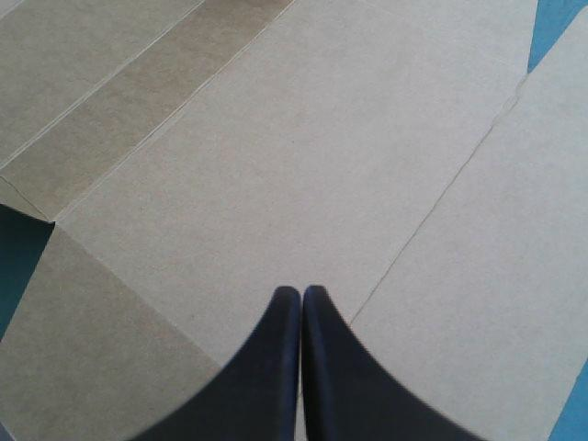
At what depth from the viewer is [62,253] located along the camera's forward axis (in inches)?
11.26

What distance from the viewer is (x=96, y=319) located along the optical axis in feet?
0.85

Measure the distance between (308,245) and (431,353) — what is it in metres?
0.09

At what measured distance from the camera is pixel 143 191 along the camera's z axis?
0.30m

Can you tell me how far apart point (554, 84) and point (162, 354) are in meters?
0.30

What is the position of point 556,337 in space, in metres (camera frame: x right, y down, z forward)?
(0.130, 0.069, 0.227)

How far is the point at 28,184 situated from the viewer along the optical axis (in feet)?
1.04

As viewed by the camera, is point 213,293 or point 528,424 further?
point 213,293

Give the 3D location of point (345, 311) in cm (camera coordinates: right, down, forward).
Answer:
(2.9, 6.1, 24.6)

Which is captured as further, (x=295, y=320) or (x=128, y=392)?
(x=128, y=392)

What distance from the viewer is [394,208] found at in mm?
275

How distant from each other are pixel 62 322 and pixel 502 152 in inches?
11.10

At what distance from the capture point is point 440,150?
29.3 centimetres

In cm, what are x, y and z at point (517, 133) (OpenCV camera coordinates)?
(14.3, -4.2, 29.2)

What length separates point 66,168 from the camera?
1.055ft

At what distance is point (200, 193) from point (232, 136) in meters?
0.05

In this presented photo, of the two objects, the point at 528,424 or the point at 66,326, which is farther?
the point at 66,326

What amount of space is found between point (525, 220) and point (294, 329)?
213 mm

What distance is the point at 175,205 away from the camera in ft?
0.97

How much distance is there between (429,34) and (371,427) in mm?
340

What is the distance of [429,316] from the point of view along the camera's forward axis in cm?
24.0

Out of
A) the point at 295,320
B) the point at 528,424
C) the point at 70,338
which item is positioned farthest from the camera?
the point at 70,338

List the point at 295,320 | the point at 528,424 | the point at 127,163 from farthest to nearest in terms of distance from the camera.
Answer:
1. the point at 127,163
2. the point at 528,424
3. the point at 295,320
